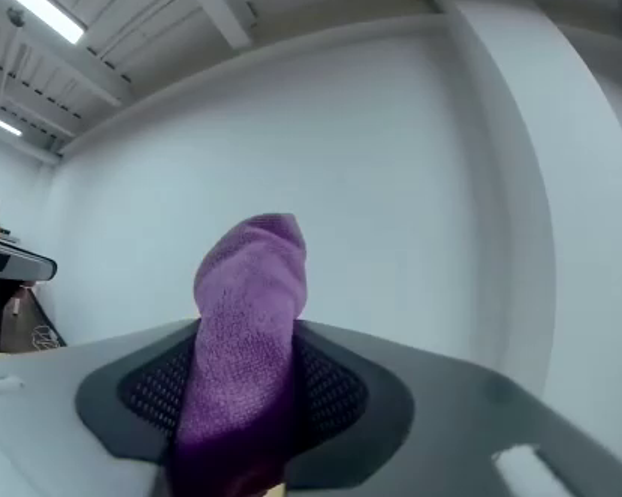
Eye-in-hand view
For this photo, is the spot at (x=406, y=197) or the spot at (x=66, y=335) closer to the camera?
The spot at (x=406, y=197)
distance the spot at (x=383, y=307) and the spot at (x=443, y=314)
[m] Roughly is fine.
0.21 metres
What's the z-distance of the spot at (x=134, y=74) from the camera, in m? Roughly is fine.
1.41 metres
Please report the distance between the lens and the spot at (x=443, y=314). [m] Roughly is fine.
0.79 metres
